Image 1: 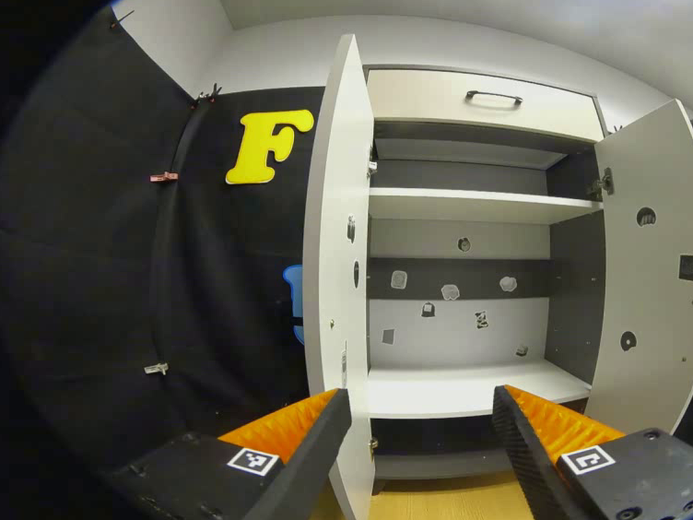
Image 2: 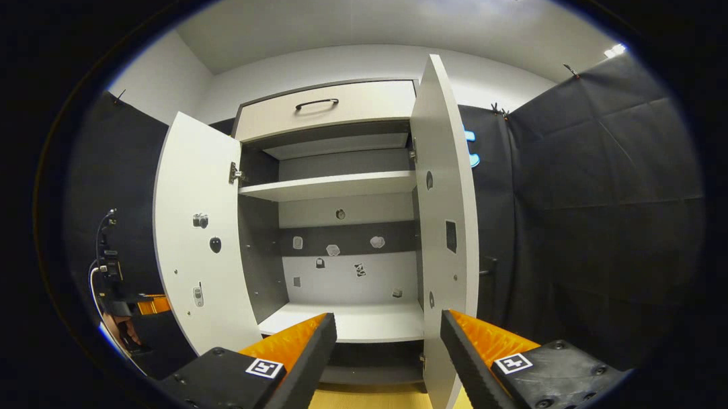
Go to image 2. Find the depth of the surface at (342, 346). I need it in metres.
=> 0.63
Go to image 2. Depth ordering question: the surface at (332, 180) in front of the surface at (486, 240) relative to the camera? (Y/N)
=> Y.
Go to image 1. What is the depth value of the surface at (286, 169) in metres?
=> 0.90
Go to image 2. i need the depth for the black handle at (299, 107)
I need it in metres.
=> 0.50
